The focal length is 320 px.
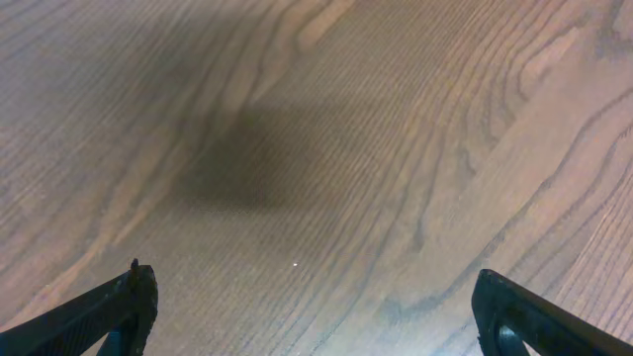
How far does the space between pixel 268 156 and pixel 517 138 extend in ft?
0.696

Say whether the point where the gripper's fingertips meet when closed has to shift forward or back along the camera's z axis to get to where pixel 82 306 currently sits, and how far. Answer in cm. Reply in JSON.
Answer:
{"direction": "back", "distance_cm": 2.7}

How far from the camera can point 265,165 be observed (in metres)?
0.262

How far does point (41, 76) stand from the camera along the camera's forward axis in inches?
11.00

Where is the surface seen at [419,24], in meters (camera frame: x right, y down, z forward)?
(0.100, -0.143, 0.299)

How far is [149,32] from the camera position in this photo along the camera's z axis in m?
0.293

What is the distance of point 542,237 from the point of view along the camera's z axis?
0.252 metres

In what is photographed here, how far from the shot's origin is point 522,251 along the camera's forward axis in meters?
0.249

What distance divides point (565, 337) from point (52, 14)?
1.363ft

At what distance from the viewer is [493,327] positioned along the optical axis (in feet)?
0.281

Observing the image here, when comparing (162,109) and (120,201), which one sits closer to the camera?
(120,201)

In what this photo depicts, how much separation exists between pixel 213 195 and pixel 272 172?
0.050 m

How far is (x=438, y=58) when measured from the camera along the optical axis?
290 mm

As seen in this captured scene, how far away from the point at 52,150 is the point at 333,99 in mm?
238

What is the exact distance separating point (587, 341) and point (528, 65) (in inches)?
11.97

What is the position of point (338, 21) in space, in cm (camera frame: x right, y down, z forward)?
(2.3, -14.5, 29.8)

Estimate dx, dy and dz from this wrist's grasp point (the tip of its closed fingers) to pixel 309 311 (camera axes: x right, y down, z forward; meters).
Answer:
(-0.003, 0.064, 0.140)

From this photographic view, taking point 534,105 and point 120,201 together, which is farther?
point 534,105

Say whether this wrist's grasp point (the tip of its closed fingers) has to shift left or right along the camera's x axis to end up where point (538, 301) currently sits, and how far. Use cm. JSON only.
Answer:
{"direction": "right", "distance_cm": 5.2}

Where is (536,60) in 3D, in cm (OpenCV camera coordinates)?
(20.5, -10.6, 29.2)

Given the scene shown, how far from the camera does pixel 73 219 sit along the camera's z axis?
0.816 ft

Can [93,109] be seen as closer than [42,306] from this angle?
No

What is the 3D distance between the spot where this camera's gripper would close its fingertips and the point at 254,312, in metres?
0.159

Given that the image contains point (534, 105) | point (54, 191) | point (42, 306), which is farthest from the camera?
point (534, 105)

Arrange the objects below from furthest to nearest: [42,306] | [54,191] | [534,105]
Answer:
[534,105], [54,191], [42,306]

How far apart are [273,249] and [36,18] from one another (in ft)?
1.007

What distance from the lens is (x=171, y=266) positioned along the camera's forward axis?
0.241 meters
